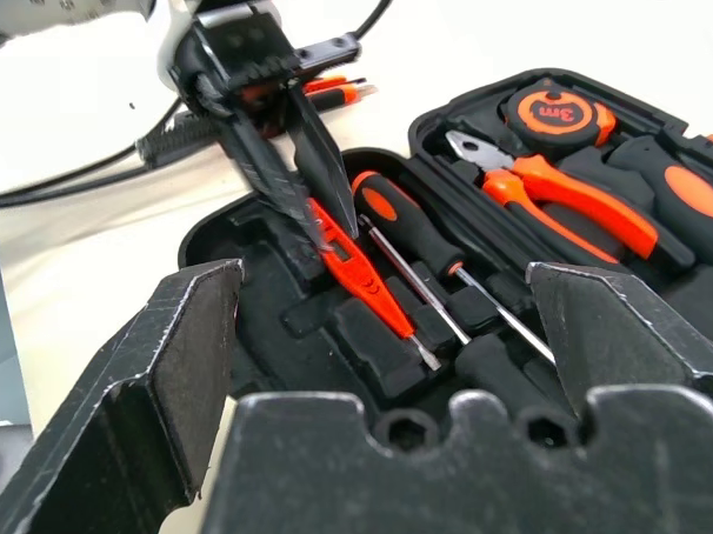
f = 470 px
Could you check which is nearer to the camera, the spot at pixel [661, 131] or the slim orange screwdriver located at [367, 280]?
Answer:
slim orange screwdriver located at [367, 280]
